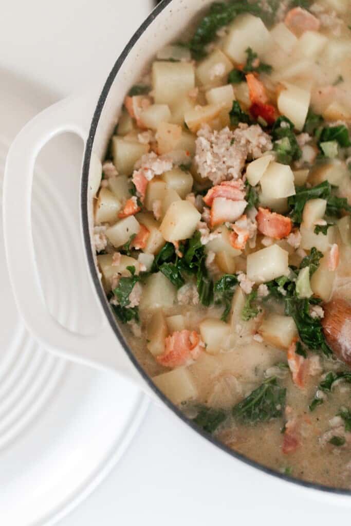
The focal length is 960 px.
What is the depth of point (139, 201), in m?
0.483
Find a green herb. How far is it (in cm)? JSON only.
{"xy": [262, 403], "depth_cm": 48.0}
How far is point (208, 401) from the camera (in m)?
0.478
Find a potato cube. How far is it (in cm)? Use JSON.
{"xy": [246, 38], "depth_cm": 50.3}
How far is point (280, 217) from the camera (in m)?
0.486
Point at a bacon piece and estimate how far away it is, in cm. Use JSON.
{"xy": [180, 349], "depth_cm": 47.3}
